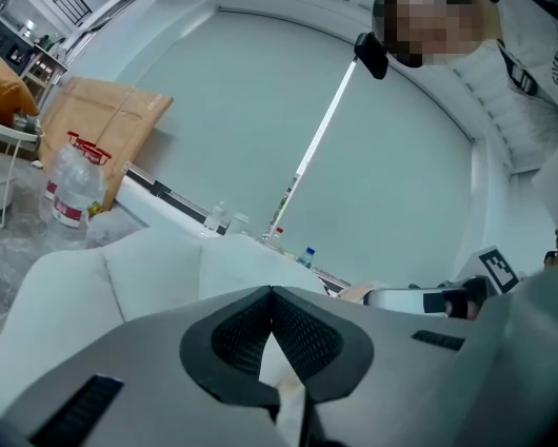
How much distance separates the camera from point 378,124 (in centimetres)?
104.6

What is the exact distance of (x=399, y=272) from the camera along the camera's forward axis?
3.547 feet

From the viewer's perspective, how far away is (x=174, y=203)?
3.322ft

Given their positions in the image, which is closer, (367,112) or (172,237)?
(172,237)

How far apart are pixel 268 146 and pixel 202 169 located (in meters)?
0.475

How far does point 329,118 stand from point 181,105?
1156 mm

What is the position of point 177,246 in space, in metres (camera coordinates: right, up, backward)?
(-0.264, -0.063, -0.369)

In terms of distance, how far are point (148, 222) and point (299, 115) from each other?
1203mm

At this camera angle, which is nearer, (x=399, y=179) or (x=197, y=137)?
(x=197, y=137)

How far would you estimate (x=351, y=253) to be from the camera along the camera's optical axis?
1042 mm

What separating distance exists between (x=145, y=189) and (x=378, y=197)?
1.752 metres

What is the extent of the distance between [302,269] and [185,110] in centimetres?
135.6

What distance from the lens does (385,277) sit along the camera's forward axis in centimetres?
107.1

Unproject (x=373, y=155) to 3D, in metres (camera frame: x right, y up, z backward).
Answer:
(0.718, 0.499, -1.044)

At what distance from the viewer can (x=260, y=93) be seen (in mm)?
971

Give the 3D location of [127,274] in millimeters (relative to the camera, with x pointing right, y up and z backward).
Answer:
(-310, -114, -245)

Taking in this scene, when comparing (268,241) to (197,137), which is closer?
(268,241)

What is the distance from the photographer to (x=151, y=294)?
0.880 ft

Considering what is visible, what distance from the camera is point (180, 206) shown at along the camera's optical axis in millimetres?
1017

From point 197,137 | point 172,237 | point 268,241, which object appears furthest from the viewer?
point 197,137

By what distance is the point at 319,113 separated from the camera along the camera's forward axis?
1.008 m

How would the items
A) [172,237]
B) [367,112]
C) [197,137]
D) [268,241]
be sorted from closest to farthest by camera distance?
1. [172,237]
2. [268,241]
3. [197,137]
4. [367,112]

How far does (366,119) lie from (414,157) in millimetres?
537
